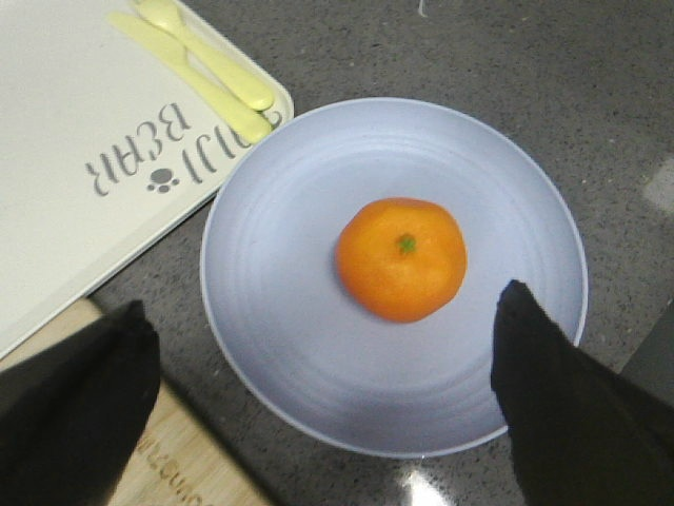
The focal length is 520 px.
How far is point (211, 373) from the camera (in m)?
0.303
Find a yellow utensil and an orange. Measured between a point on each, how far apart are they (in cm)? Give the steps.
Yellow utensil: at (239, 84), depth ≈ 37.8 cm
Orange: at (401, 257), depth ≈ 26.7 cm
Offset in the image plane ≈ 15.9 cm
Depth offset = 37.8 - 26.7 = 11.1 cm
Total distance = sqrt(offset in the image plane^2 + depth offset^2) = sqrt(15.9^2 + 11.1^2) = 19.4 cm
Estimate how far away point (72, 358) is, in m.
0.078
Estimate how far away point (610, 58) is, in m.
0.399
